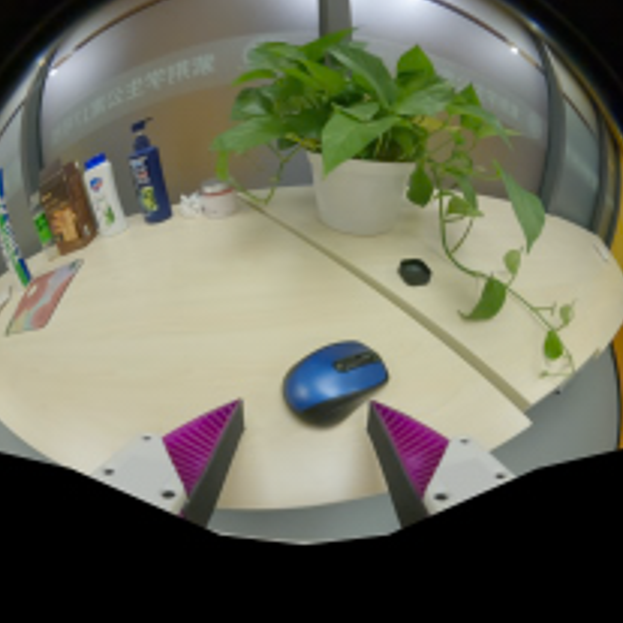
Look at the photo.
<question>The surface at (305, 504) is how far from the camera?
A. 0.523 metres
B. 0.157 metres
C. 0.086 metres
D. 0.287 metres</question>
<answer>B. 0.157 metres</answer>
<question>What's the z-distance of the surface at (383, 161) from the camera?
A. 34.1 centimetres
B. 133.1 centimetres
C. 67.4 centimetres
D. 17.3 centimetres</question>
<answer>A. 34.1 centimetres</answer>
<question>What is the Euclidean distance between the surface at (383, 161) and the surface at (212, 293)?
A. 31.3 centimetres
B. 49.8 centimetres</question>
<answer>A. 31.3 centimetres</answer>
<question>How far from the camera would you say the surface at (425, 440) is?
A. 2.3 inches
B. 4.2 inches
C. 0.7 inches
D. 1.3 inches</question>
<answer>B. 4.2 inches</answer>
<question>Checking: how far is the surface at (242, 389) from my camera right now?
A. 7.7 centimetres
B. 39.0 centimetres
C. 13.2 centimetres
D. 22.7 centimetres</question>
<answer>D. 22.7 centimetres</answer>
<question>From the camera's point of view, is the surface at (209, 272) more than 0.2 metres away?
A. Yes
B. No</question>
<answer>A. Yes</answer>
